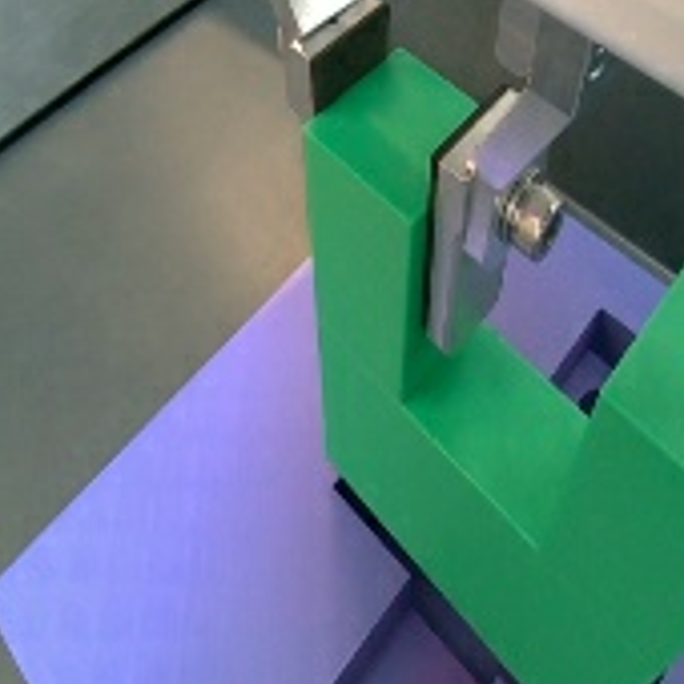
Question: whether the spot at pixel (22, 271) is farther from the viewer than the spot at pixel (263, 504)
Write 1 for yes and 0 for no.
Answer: 1

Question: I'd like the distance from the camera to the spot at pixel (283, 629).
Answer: The camera is separated from the spot at pixel (283, 629) by 18.9 cm.

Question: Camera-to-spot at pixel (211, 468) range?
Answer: Seen from the camera, the spot at pixel (211, 468) lies at a depth of 21.6 cm.

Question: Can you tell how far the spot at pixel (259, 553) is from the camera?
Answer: The distance from the camera to the spot at pixel (259, 553) comes out to 20.1 cm.

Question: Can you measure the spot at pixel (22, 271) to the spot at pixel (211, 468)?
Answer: Taking depth into account, the spot at pixel (22, 271) and the spot at pixel (211, 468) are 18.9 cm apart.

